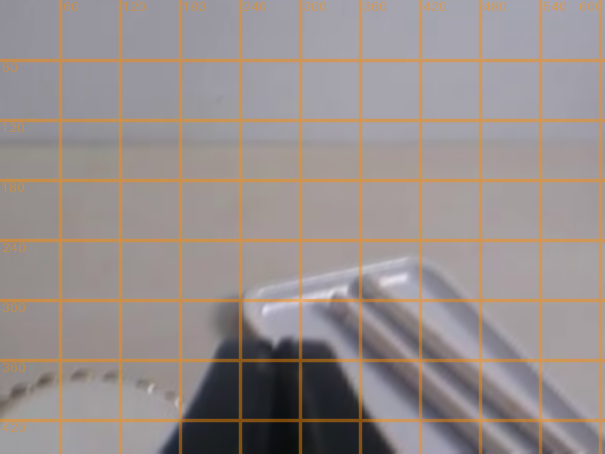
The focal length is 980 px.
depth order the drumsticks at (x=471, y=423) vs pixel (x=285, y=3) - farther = pixel (x=285, y=3)
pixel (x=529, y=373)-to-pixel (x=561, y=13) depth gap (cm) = 21.7
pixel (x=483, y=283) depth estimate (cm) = 79.2
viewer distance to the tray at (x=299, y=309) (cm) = 67.6
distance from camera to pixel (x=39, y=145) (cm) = 72.7
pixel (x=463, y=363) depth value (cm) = 67.0
